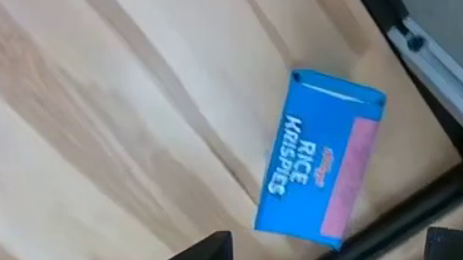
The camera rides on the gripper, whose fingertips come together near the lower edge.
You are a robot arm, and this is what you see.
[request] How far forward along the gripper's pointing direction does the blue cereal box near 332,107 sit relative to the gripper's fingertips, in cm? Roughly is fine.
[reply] approx. 7 centimeters
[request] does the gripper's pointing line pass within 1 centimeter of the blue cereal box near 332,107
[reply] no
